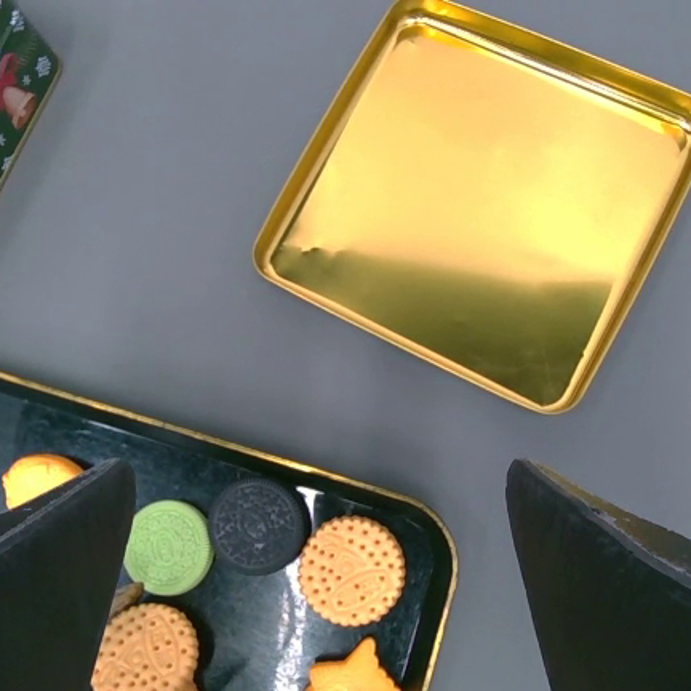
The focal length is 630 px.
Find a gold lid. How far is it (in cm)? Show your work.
Position in the image: (487, 223)
Endpoints: (327, 112), (649, 273)
Apparent span = √((649 − 327)² + (273 − 112)²) = 360 px
Actual span ≈ 17.9 cm
Distance = focal length × actual span ÷ apparent span = 630 × 17.9 ÷ 360 = 31.3 cm
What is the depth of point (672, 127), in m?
0.307
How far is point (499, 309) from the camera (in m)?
0.304
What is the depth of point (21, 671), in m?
0.095
